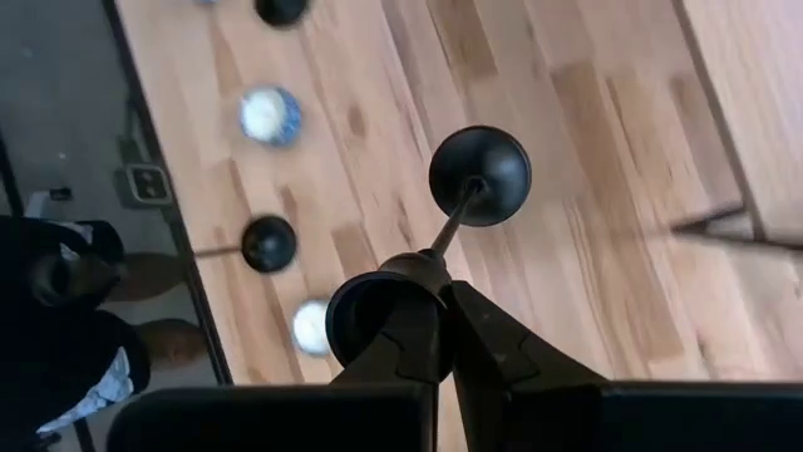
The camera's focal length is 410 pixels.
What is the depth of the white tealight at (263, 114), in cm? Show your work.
True size ≈ 5.3 cm
Opposite edges: (263, 89), (263, 141)
Apparent size = 141 - 89 = 52 px
Distance from the camera = focal length × true size / apparent size = 410 × 5.3 / 52 = 41.8 cm
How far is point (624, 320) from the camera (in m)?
0.382
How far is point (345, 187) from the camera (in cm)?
44.2
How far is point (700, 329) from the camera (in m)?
0.368
